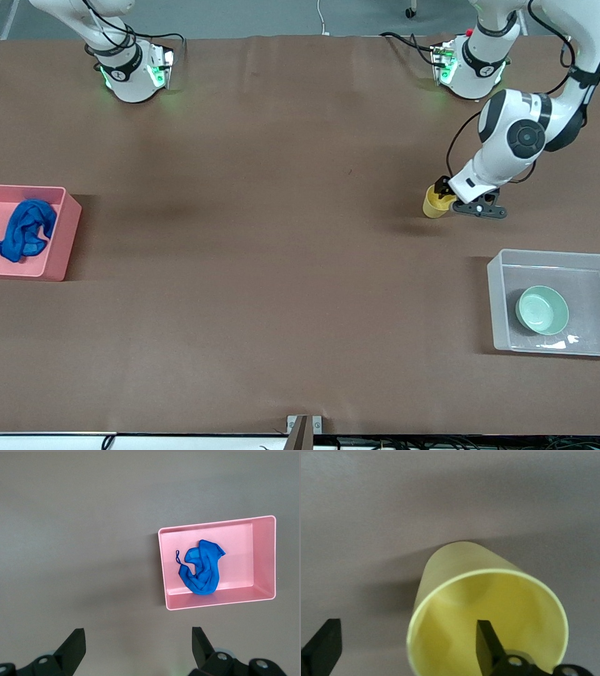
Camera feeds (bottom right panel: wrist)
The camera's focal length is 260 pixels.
### What's the approach-axis offset to the yellow cup at (477, 590) from the fingertips? Give it in cm. Tell me briefly.
4.3 centimeters or so.

### The yellow cup at (477, 590), left of the hand or right of it? Tell me briefly.
Right for the yellow cup at (477, 590).

